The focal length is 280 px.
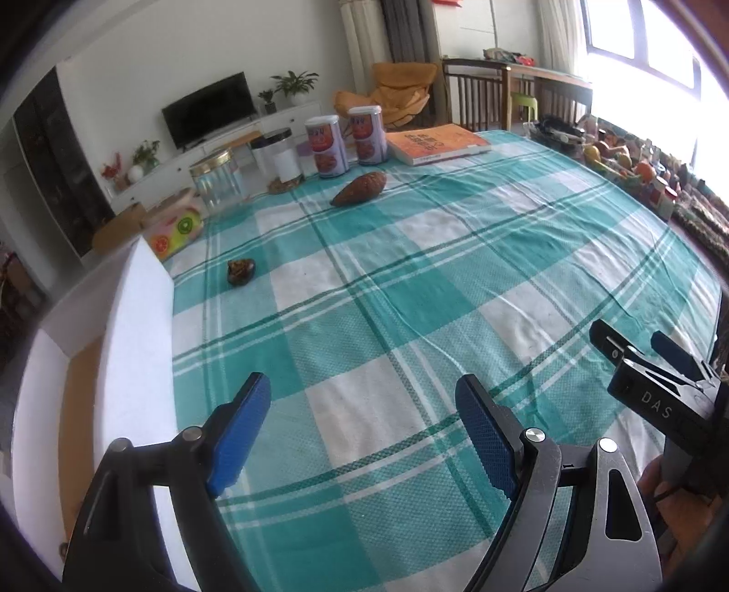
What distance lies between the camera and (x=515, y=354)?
0.218 m

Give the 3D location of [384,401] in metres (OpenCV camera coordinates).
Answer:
(0.019, 0.079, 0.214)

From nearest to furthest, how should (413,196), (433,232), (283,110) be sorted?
(433,232) < (413,196) < (283,110)

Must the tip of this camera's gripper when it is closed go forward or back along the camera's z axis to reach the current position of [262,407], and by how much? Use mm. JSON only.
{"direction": "back", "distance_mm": 27}

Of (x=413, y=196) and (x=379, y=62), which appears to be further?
(x=379, y=62)

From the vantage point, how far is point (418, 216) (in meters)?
0.372

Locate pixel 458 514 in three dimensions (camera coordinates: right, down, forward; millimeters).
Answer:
(67, 146, 144)

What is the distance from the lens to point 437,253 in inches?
12.51

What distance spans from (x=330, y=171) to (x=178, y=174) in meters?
2.525

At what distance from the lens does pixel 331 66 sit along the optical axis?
81.42 inches

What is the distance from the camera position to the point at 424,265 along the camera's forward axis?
0.308 meters

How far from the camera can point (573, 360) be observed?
0.198 metres

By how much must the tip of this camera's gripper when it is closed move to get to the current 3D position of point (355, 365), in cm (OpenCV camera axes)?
(-0.5, 2.1, 11.0)

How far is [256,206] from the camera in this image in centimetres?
48.3

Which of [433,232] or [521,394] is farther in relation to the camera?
[433,232]

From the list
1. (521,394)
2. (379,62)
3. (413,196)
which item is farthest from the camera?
(379,62)

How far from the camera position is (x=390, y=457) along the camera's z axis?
0.183m

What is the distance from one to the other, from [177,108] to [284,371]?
2932mm

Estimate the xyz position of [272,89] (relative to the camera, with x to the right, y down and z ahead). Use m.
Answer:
(-0.853, -2.041, 2.043)

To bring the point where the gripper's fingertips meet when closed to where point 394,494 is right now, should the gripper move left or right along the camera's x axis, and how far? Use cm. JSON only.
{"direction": "right", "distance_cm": 2.4}

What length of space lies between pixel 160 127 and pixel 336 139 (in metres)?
2.716

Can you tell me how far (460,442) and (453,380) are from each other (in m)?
0.053

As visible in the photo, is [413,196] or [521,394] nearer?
[521,394]

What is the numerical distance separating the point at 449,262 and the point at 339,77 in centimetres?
291.5

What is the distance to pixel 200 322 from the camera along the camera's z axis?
31.0 centimetres

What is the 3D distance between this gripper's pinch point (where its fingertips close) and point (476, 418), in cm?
5.8

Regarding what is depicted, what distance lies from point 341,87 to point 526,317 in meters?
2.993
